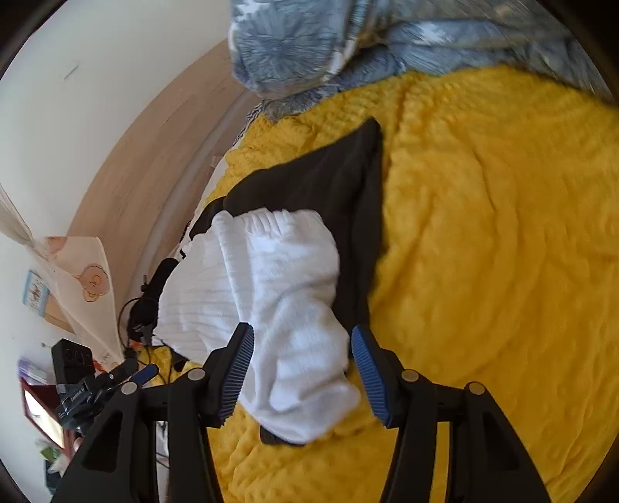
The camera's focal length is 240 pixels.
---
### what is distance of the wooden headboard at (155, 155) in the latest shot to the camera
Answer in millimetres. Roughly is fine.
664 mm

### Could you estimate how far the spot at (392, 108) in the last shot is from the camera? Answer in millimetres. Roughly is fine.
226 mm

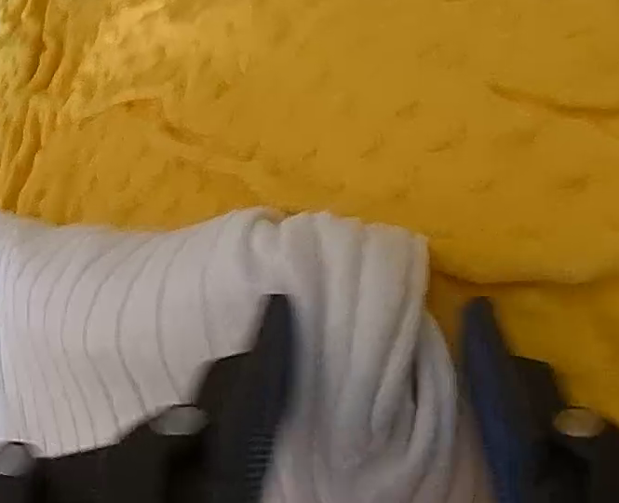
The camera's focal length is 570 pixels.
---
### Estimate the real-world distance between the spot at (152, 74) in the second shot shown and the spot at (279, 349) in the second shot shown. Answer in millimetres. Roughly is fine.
199 mm

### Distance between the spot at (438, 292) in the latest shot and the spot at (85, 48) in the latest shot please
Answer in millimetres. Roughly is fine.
274 mm

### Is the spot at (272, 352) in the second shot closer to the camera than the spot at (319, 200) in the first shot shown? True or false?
true

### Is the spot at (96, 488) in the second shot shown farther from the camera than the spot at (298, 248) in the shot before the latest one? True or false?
false

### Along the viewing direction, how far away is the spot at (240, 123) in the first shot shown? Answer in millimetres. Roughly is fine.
885 mm

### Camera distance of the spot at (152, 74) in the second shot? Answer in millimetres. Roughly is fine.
260 mm

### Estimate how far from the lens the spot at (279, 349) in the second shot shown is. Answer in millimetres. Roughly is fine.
105 mm

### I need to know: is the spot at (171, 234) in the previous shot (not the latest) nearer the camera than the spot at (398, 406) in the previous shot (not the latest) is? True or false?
false

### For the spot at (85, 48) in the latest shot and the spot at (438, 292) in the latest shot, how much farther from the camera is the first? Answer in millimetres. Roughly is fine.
166 mm

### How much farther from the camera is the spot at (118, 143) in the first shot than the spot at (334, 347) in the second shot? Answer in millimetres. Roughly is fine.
449 mm

